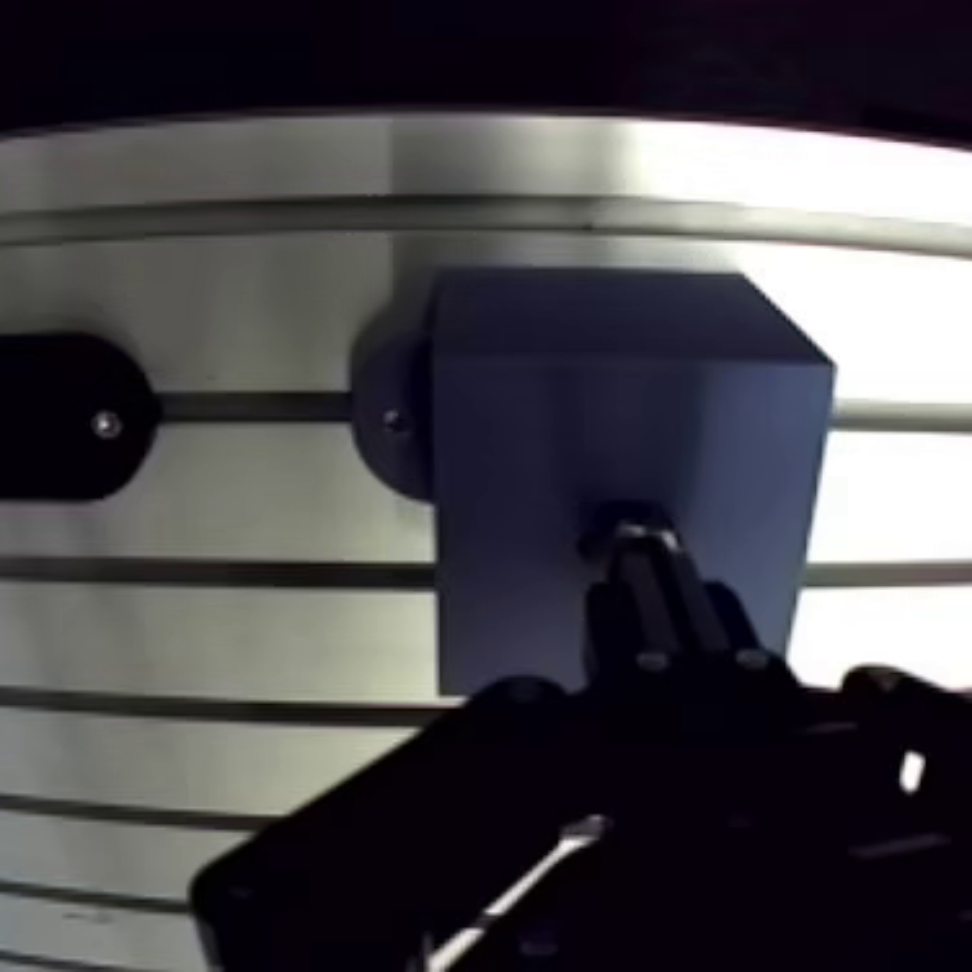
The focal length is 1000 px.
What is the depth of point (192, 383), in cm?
24.7
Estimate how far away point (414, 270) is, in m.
0.235
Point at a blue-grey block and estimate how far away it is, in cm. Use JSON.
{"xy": [629, 378], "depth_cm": 17.4}
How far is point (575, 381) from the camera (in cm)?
17.4
